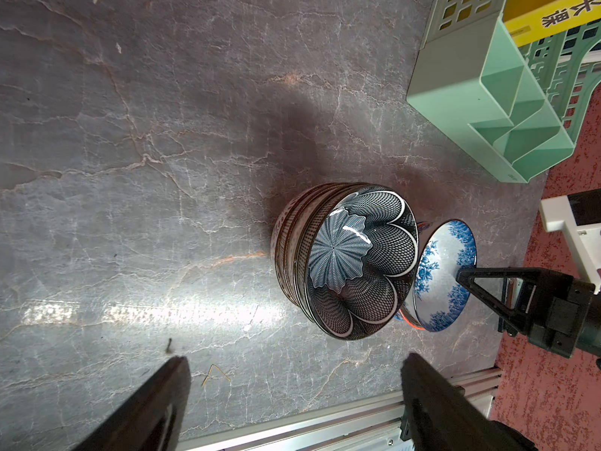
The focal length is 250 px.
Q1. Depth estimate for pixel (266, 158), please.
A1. 9.8in

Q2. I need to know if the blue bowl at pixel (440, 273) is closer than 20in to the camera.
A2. yes

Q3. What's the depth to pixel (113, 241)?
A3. 7.7in

